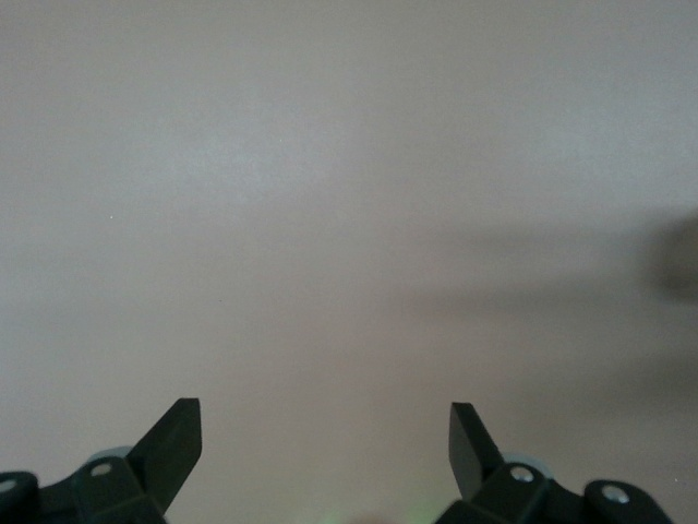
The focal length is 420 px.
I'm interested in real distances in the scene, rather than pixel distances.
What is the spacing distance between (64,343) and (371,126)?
0.587 m

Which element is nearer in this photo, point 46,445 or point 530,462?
point 530,462

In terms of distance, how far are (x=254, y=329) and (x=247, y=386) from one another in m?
0.097

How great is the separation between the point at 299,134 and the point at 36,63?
39.1 centimetres

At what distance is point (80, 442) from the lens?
0.698 m

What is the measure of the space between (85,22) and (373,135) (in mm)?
434

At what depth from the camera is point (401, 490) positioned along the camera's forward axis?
2.224 ft

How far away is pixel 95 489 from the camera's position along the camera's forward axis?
0.098 m

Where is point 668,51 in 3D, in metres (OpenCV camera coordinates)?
(0.416, -0.283, 0.554)

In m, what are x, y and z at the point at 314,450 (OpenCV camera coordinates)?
(-0.061, 0.294, 0.676)

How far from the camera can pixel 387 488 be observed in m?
0.679

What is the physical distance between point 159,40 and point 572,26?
562 millimetres

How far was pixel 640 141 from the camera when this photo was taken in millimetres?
574

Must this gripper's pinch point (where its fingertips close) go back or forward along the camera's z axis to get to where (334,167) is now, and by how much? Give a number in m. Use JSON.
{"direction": "forward", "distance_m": 0.438}

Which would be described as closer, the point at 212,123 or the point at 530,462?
the point at 212,123

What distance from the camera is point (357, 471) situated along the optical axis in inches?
26.66

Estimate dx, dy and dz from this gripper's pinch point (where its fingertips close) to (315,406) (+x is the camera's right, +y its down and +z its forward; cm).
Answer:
(-4.7, 15.7, 49.9)

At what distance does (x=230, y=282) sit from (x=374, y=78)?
0.360 meters

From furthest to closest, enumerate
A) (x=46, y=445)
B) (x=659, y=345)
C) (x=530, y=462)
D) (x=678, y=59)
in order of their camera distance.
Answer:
1. (x=46, y=445)
2. (x=530, y=462)
3. (x=659, y=345)
4. (x=678, y=59)

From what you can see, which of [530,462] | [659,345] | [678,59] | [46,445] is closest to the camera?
[678,59]

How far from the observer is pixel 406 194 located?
60.3cm

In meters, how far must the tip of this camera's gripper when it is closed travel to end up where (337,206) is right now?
0.471

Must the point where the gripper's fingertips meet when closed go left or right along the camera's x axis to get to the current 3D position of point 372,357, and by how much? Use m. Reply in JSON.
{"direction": "right", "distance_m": 0.041}

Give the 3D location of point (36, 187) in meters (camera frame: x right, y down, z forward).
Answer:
(-0.475, -0.120, 0.630)

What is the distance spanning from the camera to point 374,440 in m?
0.667

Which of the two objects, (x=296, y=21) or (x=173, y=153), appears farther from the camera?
(x=173, y=153)

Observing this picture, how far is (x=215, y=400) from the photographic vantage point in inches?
26.46
